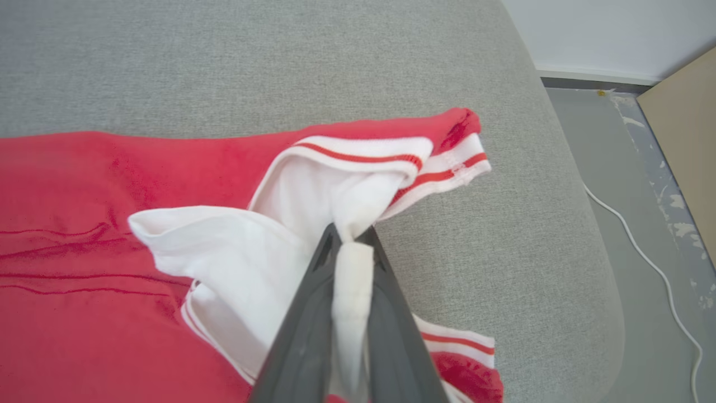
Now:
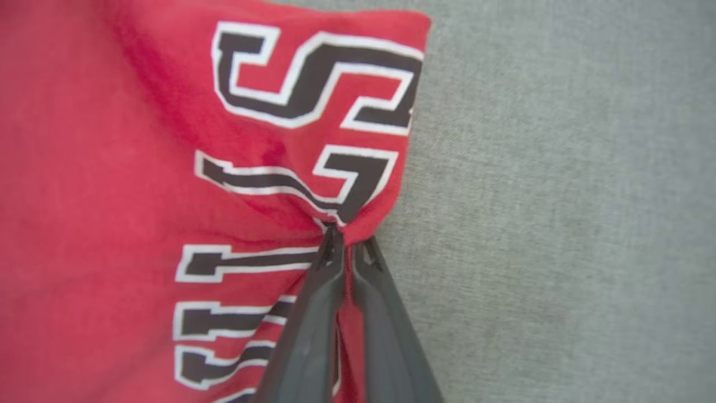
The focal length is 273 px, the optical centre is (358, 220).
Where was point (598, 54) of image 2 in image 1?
[249, 91]
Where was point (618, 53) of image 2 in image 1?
[263, 88]
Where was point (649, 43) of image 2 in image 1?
[285, 77]
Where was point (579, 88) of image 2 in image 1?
[238, 112]
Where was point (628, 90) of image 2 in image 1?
[272, 105]
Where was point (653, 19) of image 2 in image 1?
[288, 63]
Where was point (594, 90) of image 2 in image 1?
[249, 111]
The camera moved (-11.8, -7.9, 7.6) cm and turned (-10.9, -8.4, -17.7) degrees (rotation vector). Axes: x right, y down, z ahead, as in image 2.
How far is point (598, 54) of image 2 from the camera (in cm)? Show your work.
In image 1: (249, 91)
Lens distortion: too large to triangulate
Depth: about 11.2 cm
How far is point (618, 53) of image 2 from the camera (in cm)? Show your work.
In image 1: (263, 88)
Lens distortion: too large to triangulate
Depth: about 11.4 cm
